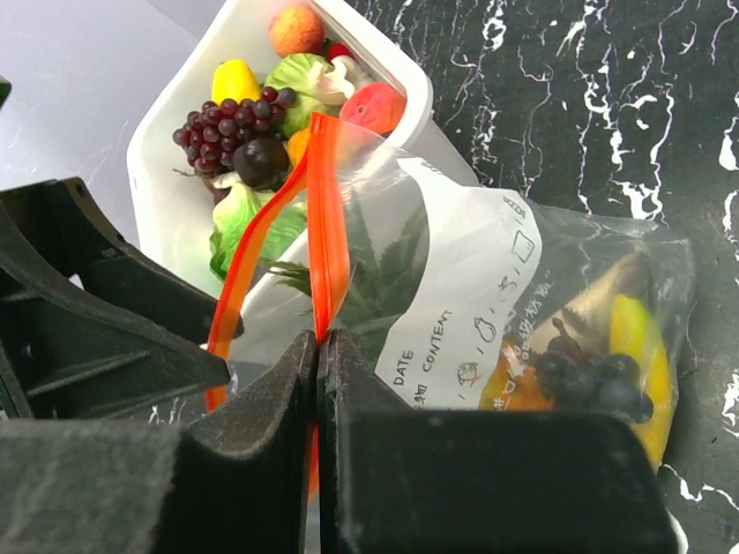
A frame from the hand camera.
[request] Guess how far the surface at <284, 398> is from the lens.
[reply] 3.5 in
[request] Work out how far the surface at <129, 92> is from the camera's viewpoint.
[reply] 32.2 in
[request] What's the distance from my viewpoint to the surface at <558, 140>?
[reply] 16.7 in
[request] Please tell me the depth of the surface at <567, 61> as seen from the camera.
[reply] 17.5 in
